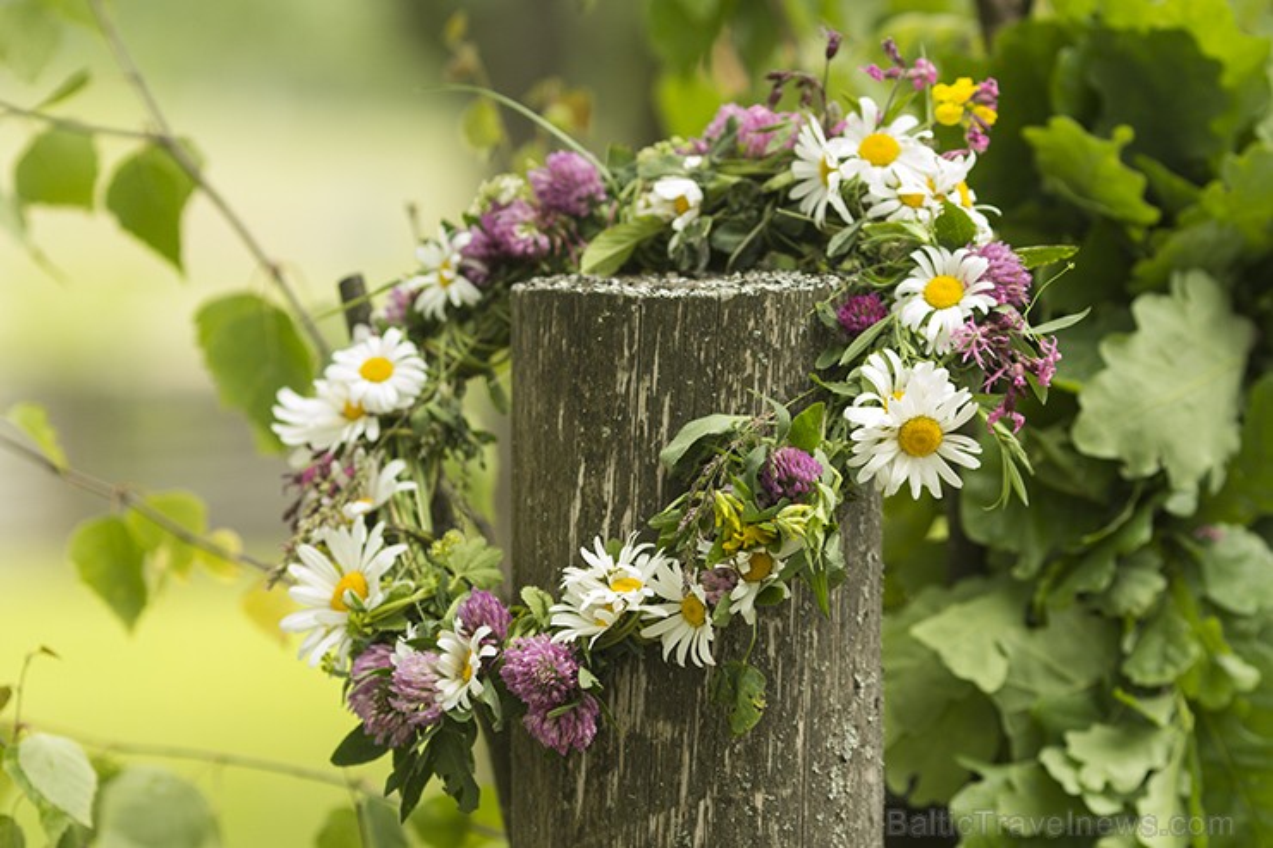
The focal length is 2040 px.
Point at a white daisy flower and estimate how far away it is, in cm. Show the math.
Position in the image: (338, 587)
Edges: (301, 656), (377, 525)
Size in the image = √((377 − 301)² + (656 − 525)²) = 151 px
True size ≈ 4.9 cm
Depth = focal length × true size / size in the image = 2040 × 4.9 / 151 = 66.2 cm
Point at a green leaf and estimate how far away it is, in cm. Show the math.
Position in the image: (1170, 387)
Edges: (1134, 477), (1211, 279)
Size in the image = √((1211 − 1134)² + (477 − 279)²) = 212 px
True size ≈ 8.8 cm
Depth = focal length × true size / size in the image = 2040 × 8.8 / 212 = 84.7 cm
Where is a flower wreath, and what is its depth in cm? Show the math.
Position in the image: (749, 477)
Edges: (308, 656), (996, 98)
Size in the image = √((996 − 308)² + (656 − 98)²) = 886 px
True size ≈ 28.2 cm
Depth = focal length × true size / size in the image = 2040 × 28.2 / 886 = 64.9 cm
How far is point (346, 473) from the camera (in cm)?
70.5
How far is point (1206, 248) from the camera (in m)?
0.86
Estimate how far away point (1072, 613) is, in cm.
87.9
